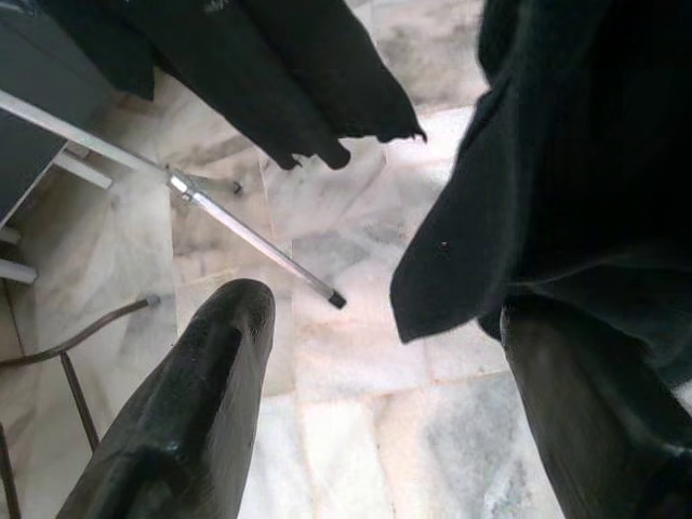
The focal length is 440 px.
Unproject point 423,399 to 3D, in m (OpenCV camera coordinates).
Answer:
(0.122, 0.234, 0.739)

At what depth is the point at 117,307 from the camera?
1147 mm

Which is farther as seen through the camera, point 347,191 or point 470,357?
point 347,191

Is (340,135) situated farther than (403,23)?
No

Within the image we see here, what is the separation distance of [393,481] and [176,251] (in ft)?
2.479

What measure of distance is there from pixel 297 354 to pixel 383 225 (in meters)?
0.305

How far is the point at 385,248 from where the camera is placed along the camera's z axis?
855 millimetres

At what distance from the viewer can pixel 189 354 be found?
6.6 centimetres

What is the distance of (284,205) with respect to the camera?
1.001 metres

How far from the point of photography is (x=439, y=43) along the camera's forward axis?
965 mm

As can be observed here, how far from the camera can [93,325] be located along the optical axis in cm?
100.1

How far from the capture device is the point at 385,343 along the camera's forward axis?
79.6cm

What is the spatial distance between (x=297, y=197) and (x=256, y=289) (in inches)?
36.17

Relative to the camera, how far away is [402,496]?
2.328 feet

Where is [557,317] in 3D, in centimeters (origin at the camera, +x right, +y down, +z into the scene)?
(3.8, 1.0, 8.0)

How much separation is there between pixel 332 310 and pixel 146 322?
0.518 meters

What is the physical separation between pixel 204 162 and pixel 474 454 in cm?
96.6

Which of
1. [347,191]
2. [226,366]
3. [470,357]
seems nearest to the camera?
[226,366]

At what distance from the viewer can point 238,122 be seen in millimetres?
806

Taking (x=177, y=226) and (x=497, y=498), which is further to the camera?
(x=177, y=226)

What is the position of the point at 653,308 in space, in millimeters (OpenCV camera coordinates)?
(66, 10, 96)

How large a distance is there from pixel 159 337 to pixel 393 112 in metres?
0.746

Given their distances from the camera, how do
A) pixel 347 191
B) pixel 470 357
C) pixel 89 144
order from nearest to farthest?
pixel 89 144 → pixel 470 357 → pixel 347 191
